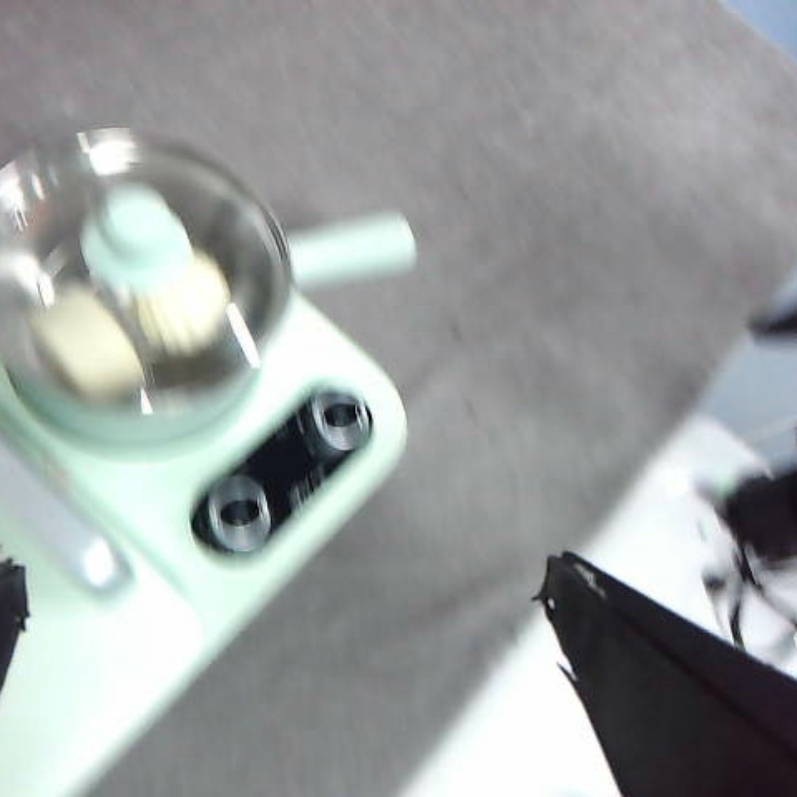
Tell me the end-effector-frame translation to the lid. (in centimetres) Roughly is fine. Number only. Use signs: + is right and down and forward.
-8, 0, 24
